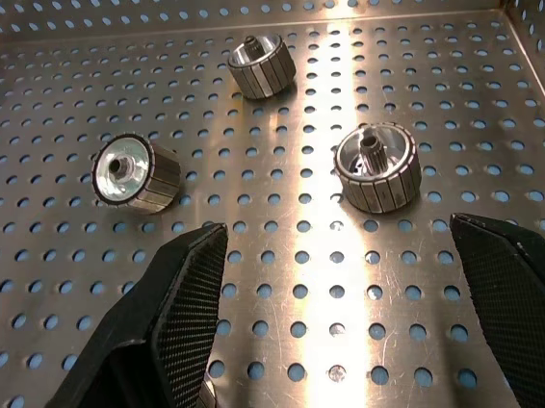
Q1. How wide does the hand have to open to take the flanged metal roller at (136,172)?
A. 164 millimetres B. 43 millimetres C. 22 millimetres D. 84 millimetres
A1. B. 43 millimetres

